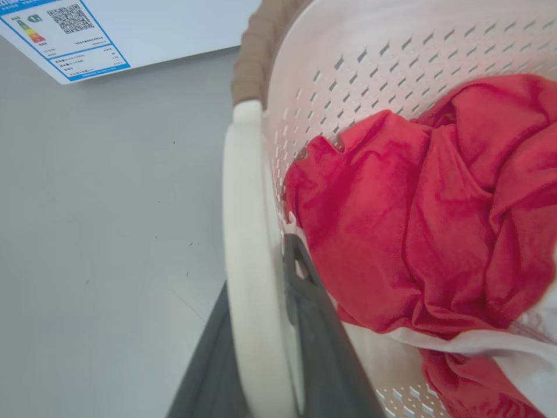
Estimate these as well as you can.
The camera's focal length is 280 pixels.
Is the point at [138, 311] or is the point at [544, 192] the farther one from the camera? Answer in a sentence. Seen from the camera, of the point at [138, 311] and the point at [544, 192] the further one is the point at [138, 311].
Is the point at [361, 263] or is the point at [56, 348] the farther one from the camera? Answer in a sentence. Seen from the camera, of the point at [361, 263] and the point at [56, 348] the further one is the point at [56, 348].
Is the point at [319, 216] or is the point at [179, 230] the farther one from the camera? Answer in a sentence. Seen from the camera, of the point at [319, 216] and the point at [179, 230] the further one is the point at [179, 230].
